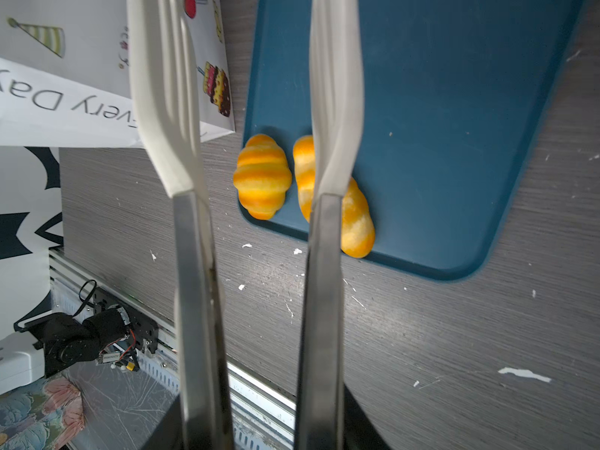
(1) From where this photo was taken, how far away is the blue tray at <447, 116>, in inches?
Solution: 9.7
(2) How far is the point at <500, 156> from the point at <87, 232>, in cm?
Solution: 68.0
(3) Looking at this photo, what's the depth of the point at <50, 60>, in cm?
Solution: 14.4
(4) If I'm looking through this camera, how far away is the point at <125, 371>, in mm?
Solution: 490
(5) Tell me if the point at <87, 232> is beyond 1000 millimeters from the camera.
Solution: no
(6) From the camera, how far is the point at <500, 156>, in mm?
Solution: 238
